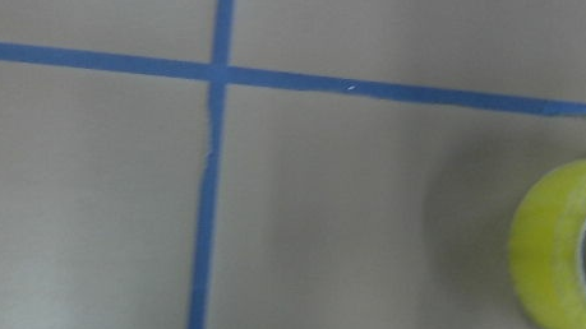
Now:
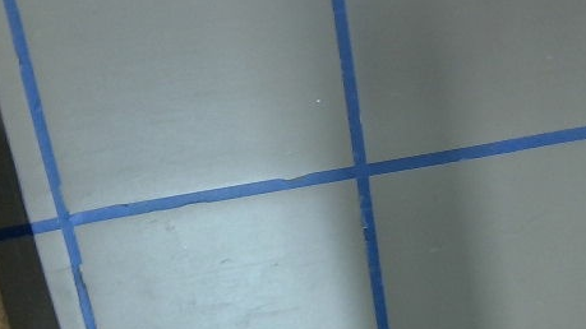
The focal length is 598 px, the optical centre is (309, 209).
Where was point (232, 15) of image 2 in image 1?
[61, 255]
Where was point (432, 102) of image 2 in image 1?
out of view
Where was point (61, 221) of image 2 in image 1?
out of view
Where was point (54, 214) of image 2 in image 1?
out of view
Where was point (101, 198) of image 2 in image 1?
out of view
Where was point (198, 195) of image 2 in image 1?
out of view
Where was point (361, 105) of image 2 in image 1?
out of view
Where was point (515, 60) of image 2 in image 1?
out of view
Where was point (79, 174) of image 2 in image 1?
out of view
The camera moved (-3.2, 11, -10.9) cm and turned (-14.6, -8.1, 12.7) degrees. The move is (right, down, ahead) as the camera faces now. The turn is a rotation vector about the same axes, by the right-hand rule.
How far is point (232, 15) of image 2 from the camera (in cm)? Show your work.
Same point in image 1: (61, 255)
Lens distortion: small
With the camera's turn undone = (61, 255) rotated by (14.6, 8.1, -12.7) degrees = (153, 146)
Disparity in y = 146 - 15 = 131 px
Pixels from centre = 146 - 209 = -63 px
Depth = (focal length * move down - pixels from centre * move ahead) / disparity = (598 * 11 - (-63) * (-10.9)) / 131 = (6578 - 686.7) / 131 = 5891.3 / 131 = 45.0 cm
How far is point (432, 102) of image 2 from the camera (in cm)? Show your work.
Same point in image 1: out of view, so can't triangulate
Depth: about 46.2 cm
